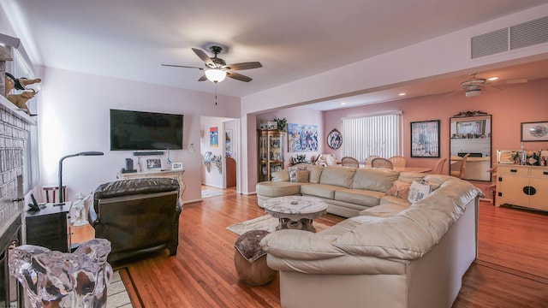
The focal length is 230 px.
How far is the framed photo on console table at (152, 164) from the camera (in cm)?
486.3
